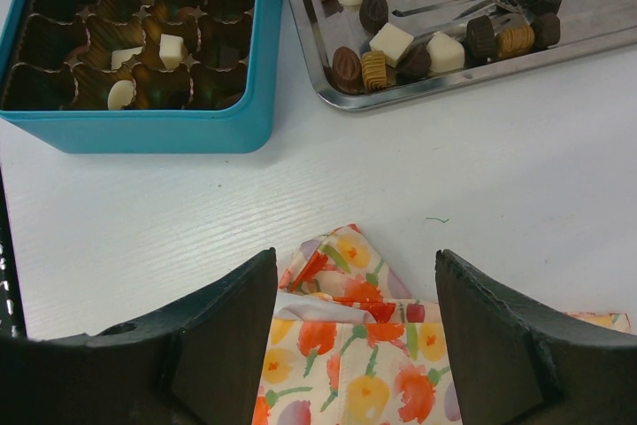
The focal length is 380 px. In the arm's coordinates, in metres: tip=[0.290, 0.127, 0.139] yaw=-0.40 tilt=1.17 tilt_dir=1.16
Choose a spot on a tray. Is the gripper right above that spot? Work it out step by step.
Tray: at (604, 24)
Where the gripper would land: (355, 286)
Gap right in the image ≈ 0.220 m
Gap up in the image ≈ 0.228 m
Image right, in the arm's axes = (cos(yaw), sin(yaw)) = (cos(-0.40), sin(-0.40)) = (0.921, -0.389)
Image up, in the arm's axes = (-sin(yaw), cos(yaw)) = (0.389, 0.921)
Move = gap right × image right + gap up × image up = 0.220 × (0.921, -0.389) + 0.228 × (0.389, 0.921) = (0.291, 0.124) m
New position = tip + move = (0.290, 0.127) + (0.291, 0.124) = (0.581, 0.251) m
Length of the move = √(0.291² + 0.124²) = 0.316 m
Lined up (within 0.02 m)? 0.316 ≥ 0.02, so no
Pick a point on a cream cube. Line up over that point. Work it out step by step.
Cream cube: at (390, 42)
Where the gripper would land: (355, 286)
Gap right in the image ≈ 0.029 m
Gap up in the image ≈ 0.196 m
Image right, in the arm's axes = (cos(yaw), sin(yaw)) = (cos(-0.40), sin(-0.40)) = (0.921, -0.389)
Image up, in the arm's axes = (-sin(yaw), cos(yaw)) = (0.389, 0.921)
Move = gap right × image right + gap up × image up = 0.029 × (0.921, -0.389) + 0.196 × (0.389, 0.921) = (0.103, 0.169) m
New position = tip + move = (0.290, 0.127) + (0.103, 0.169) = (0.393, 0.296) m
Length of the move = √(0.103² + 0.169²) = 0.198 m
Lined up before moving (within 0.02 m)? 0.198 ≥ 0.02, so no
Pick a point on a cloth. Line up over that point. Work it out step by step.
Cloth: at (356, 367)
Where the gripper would land: (355, 286)
Gap right in the image ≈ 0.001 m
Gap up in the image ≈ -0.051 m
Image right, in the arm's axes = (cos(yaw), sin(yaw)) = (cos(-0.40), sin(-0.40)) = (0.921, -0.389)
Image up, in the arm's axes = (-sin(yaw), cos(yaw)) = (0.389, 0.921)
Move = gap right × image right + gap up × image up = 0.001 × (0.921, -0.389) + (-0.051) × (0.389, 0.921) = (-0.019, -0.047) m
New position = tip + move = (0.290, 0.127) + (-0.019, -0.047) = (0.271, 0.080) m
Length of the move = √((-0.019)² + (-0.047)²) = 0.051 m
Lined up before moving (within 0.02 m)? 0.051 ≥ 0.02, so no
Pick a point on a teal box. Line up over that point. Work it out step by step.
Teal box: at (232, 130)
Where the gripper would land: (355, 286)
Gap right in the image ≈ -0.088 m
Gap up in the image ≈ 0.107 m
Image right, in the arm's axes = (cos(yaw), sin(yaw)) = (cos(-0.40), sin(-0.40)) = (0.921, -0.389)
Image up, in the arm's axes = (-sin(yaw), cos(yaw)) = (0.389, 0.921)
Move = gap right × image right + gap up × image up = -0.088 × (0.921, -0.389) + 0.107 × (0.389, 0.921) = (-0.039, 0.133) m
New position = tip + move = (0.290, 0.127) + (-0.039, 0.133) = (0.251, 0.260) m
Length of the move = √((-0.039)² + 0.133²) = 0.139 m
Lined up before moving (within 0.02 m)? 0.139 ≥ 0.02, so no
